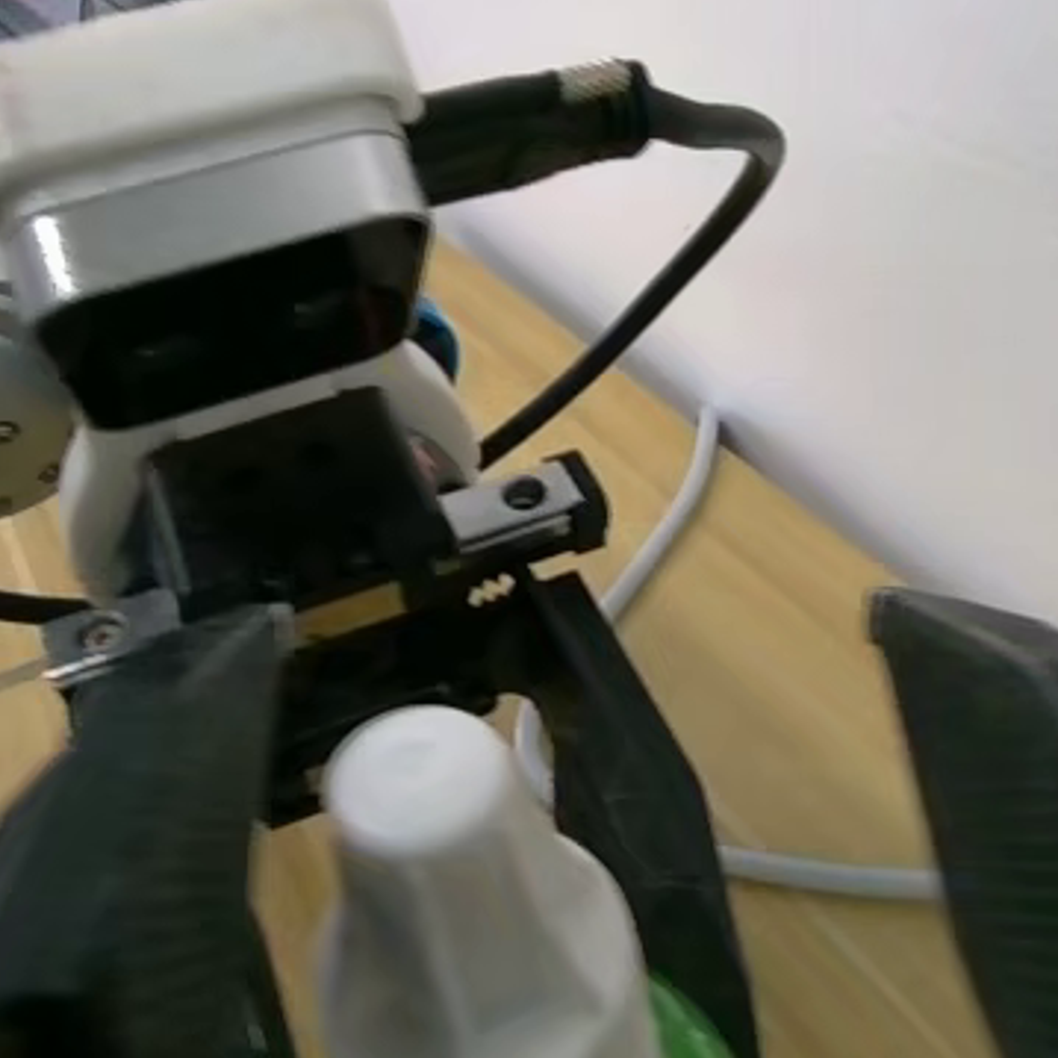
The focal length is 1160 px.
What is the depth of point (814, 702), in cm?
32.8
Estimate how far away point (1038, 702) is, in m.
0.077
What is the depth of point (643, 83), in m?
0.157
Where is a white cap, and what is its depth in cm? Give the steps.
Pixel: (493, 1047)
Edge pixels: (323, 990), (635, 938)
Size in pixels = sqrt((635 - 323)**2 + (990 - 938)**2) = 316 px
Actual size ~ 2.6 cm
Distance from the camera = focal length * actual size / size in pixels = 1160 * 2.6 / 316 = 9.5 cm
